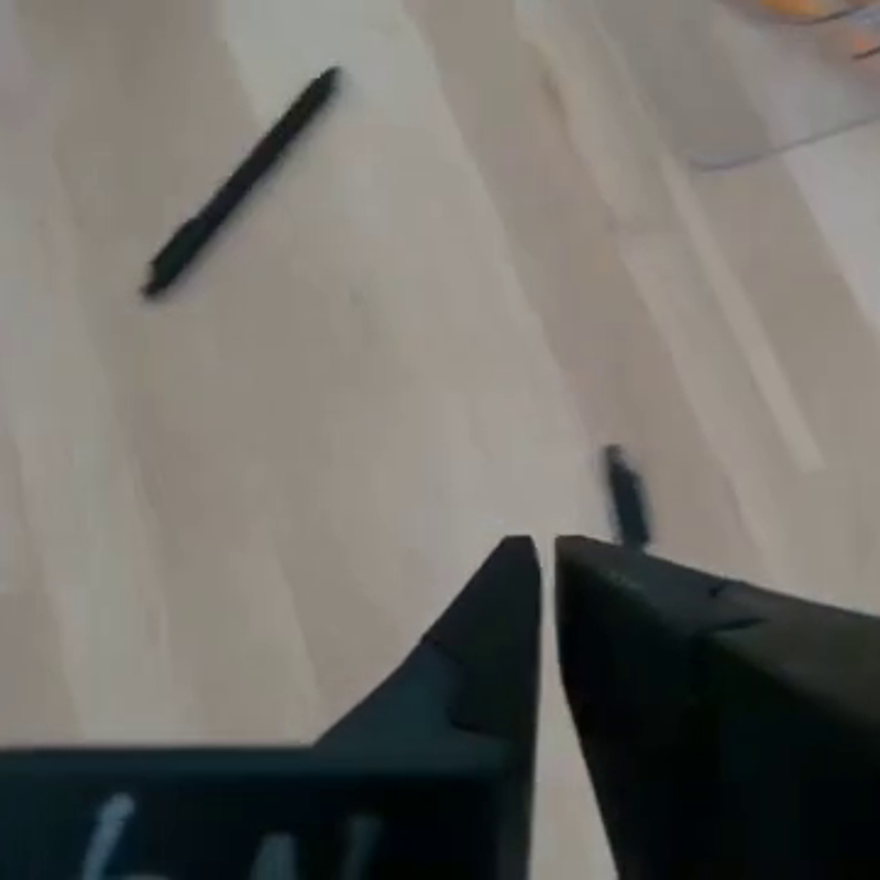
How far would my fingertips travel in a straight line to get to the black pen at (174, 257)? Report lengths in mm. Just the number.
308
